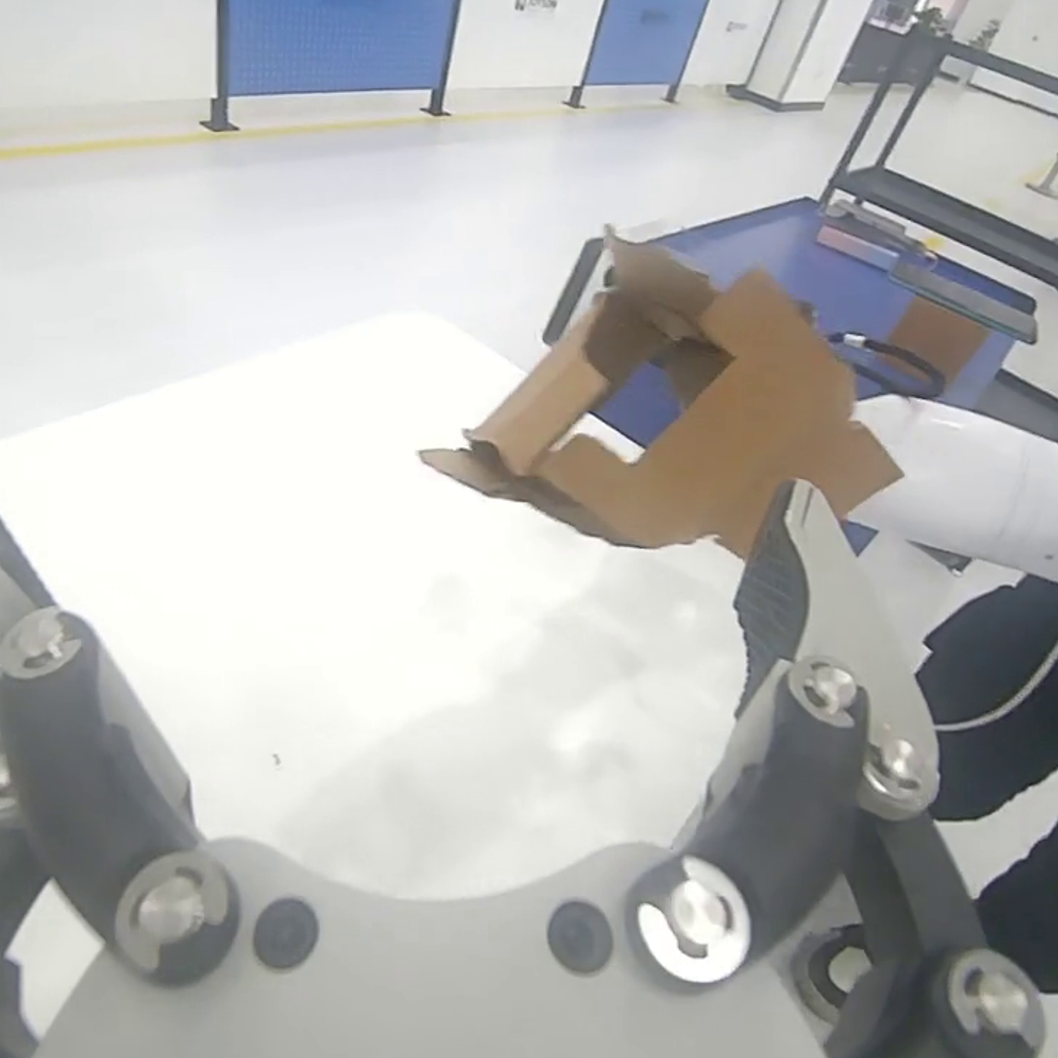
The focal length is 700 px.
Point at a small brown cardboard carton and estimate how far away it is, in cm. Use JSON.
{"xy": [763, 390], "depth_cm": 20.7}
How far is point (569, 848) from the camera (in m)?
0.431
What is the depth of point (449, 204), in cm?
307.6
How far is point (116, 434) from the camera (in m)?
0.635
